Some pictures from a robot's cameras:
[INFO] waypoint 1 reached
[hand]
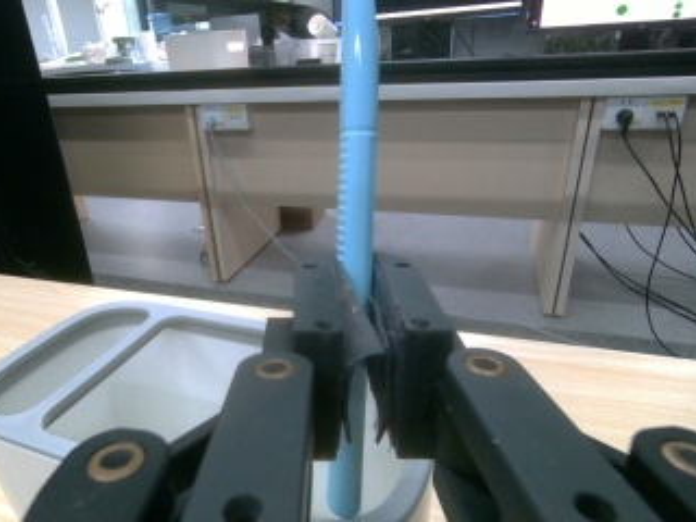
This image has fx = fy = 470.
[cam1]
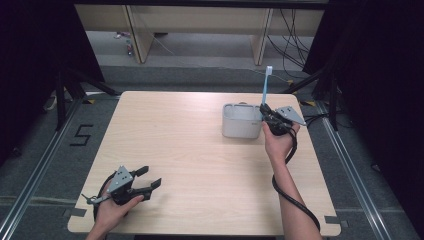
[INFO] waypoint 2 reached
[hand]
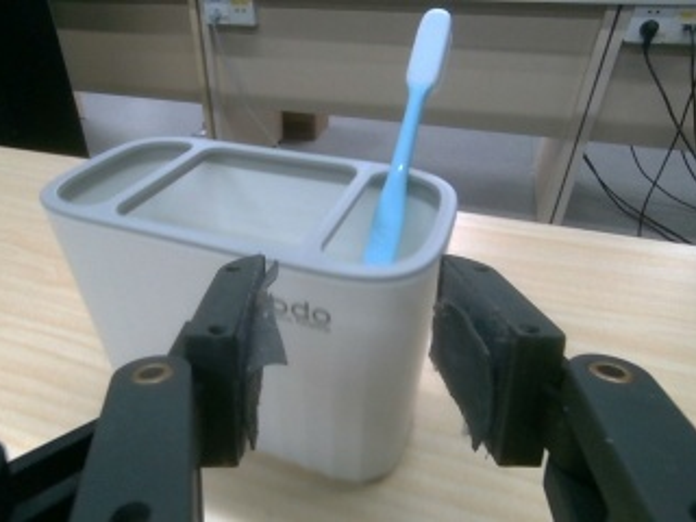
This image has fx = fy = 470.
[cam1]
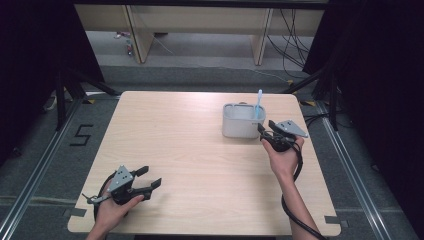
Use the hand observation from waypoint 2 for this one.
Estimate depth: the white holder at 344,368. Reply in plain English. The camera is 6.2 inches from the white holder at 344,368.
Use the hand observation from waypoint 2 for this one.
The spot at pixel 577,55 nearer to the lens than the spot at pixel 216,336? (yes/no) no
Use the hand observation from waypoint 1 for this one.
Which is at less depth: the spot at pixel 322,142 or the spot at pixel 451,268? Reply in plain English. The closer one is the spot at pixel 322,142.
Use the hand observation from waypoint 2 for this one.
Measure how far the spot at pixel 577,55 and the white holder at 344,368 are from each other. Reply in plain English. Straight line: 53.1 inches.
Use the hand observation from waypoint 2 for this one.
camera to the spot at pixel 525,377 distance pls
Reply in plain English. Roughly 2.9 inches.
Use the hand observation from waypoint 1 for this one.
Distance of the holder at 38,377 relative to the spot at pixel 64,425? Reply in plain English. 1.3 inches or so.
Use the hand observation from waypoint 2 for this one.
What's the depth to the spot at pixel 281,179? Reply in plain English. Maybe 8.3 inches.
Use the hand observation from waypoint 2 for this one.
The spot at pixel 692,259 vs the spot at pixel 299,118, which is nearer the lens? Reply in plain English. The spot at pixel 692,259.
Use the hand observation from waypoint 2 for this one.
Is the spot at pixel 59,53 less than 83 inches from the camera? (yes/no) yes
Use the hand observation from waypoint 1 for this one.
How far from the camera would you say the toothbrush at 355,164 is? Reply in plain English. Roughly 3.8 inches.
